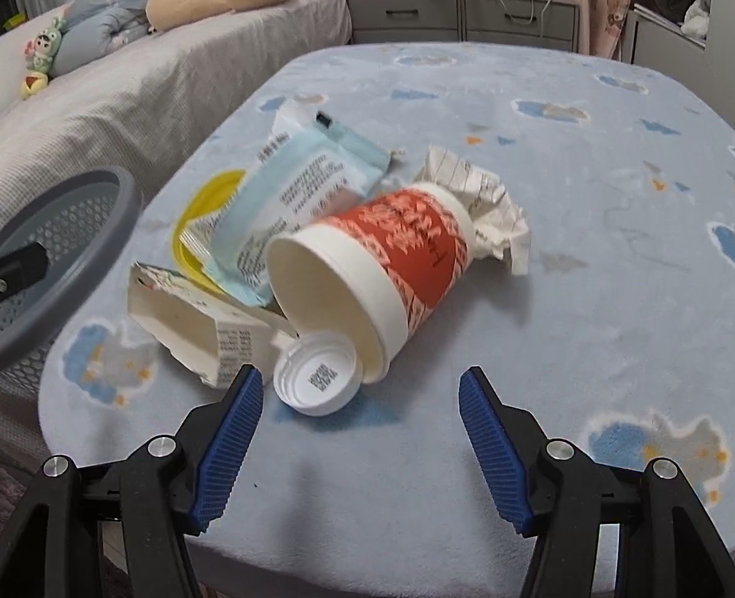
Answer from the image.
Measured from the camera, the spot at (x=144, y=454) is 69 mm away.
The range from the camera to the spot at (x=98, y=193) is 359 mm.
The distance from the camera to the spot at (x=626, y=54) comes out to 1023 mm.
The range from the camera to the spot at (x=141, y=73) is 521 mm.
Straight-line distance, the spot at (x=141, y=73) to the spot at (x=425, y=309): 697 mm.
